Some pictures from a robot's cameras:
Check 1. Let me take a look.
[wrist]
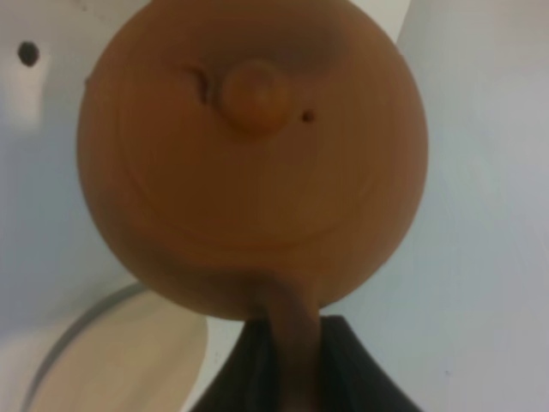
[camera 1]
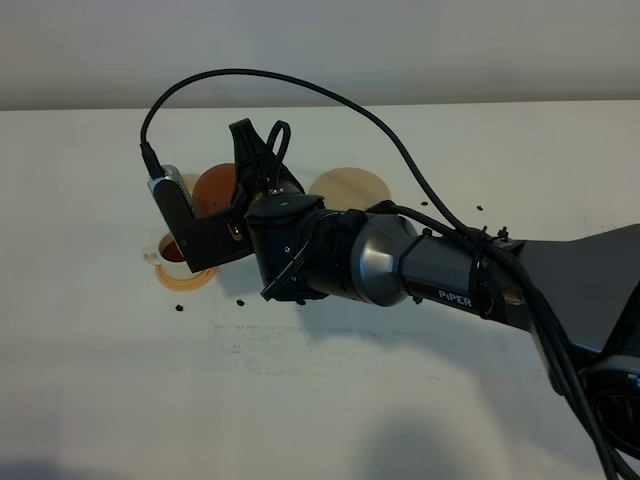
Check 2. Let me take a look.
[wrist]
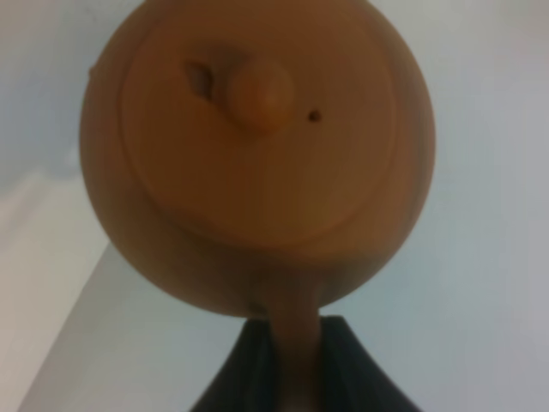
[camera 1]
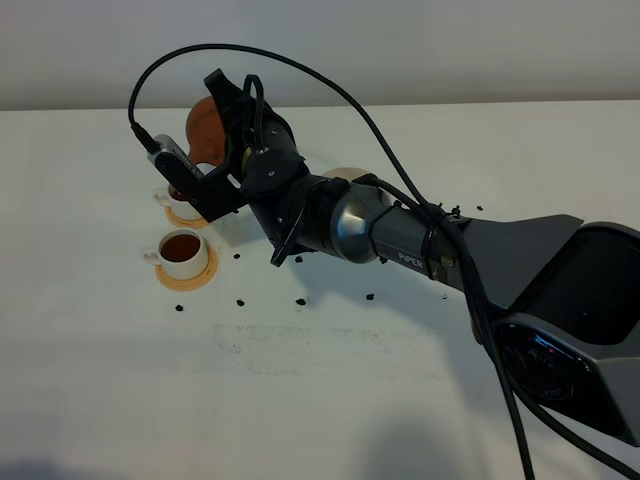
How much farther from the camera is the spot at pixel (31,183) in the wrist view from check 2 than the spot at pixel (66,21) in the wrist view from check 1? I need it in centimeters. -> 6.1
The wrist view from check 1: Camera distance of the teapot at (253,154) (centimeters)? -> 13.2
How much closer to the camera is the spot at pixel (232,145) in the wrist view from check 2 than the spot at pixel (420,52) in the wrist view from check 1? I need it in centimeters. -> 27.8
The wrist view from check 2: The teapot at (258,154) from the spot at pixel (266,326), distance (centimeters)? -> 4.8
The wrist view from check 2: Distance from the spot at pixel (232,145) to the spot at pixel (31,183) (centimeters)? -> 14.0
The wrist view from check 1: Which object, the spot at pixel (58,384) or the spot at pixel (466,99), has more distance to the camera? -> spot at pixel (466,99)
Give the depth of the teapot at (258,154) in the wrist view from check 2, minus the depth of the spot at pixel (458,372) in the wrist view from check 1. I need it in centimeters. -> -26.0
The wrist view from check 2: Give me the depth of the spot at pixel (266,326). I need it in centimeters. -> 10.8
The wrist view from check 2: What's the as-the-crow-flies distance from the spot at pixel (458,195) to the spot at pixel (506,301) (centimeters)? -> 7.9
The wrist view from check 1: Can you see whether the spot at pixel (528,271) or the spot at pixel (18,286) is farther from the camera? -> spot at pixel (528,271)
